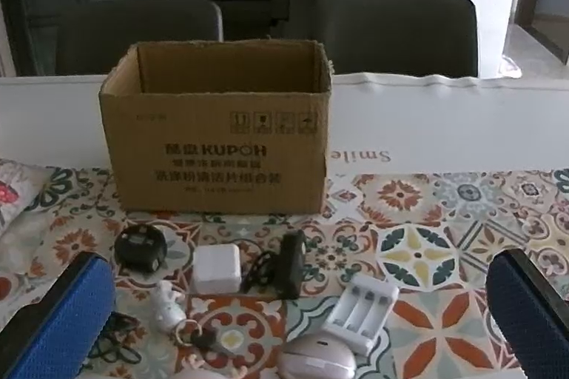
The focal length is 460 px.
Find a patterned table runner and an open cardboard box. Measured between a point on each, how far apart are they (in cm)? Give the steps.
Patterned table runner: at (514, 229), depth: about 48.0 cm
Open cardboard box: at (218, 133), depth: about 43.9 cm
Gap in the image plane: about 34.8 cm
Depth gap = 48.0 - 43.9 = 4.1 cm
Straight-line distance = sqrt(gap in the image plane^2 + depth gap^2) = sqrt(34.8^2 + 4.1^2) = 35.0 cm
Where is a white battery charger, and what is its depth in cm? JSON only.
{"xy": [360, 311], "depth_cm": 38.6}
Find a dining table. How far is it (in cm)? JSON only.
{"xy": [551, 126], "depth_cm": 68.3}
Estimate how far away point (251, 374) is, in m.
0.34
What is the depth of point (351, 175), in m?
0.57
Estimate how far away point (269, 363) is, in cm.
34.5
